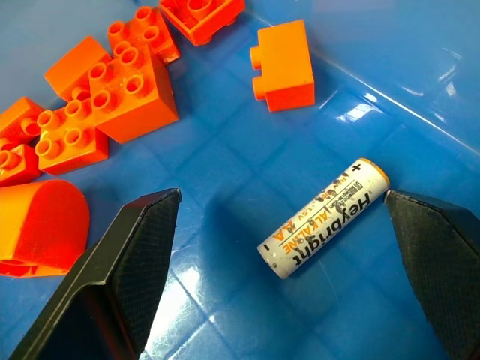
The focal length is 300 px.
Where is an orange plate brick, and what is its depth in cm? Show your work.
Position in the image: (286, 82)
Edge pixels: (274, 26), (287, 108)
Span in pixels = sqrt((287 - 274)**2 + (108 - 26)**2) = 83 px
Actual span ~ 3.4 cm
Depth = focal length * actual span / span in pixels = 300 * 3.4 / 83 = 12.3 cm
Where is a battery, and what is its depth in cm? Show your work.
Position in the image: (364, 181)
Edge pixels: (269, 264), (379, 168)
Span in pixels = sqrt((379 - 269)**2 + (264 - 168)**2) = 146 px
Actual span ~ 4.9 cm
Depth = focal length * actual span / span in pixels = 300 * 4.9 / 146 = 10.1 cm
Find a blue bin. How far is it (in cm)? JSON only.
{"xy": [395, 63], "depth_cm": 11.9}
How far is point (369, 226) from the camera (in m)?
0.100
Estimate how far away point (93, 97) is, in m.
0.124
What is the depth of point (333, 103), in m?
0.119
